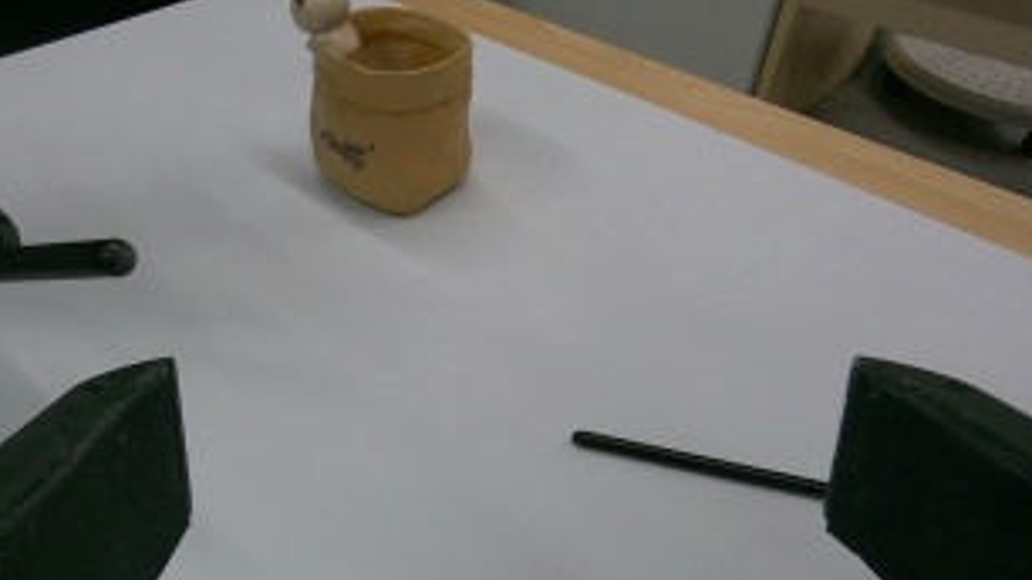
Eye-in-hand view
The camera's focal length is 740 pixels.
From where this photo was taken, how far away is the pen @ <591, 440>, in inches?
10.7
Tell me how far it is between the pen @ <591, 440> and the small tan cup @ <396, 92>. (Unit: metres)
0.175
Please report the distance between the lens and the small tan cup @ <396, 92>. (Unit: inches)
12.8
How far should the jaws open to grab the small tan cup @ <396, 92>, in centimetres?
7.6
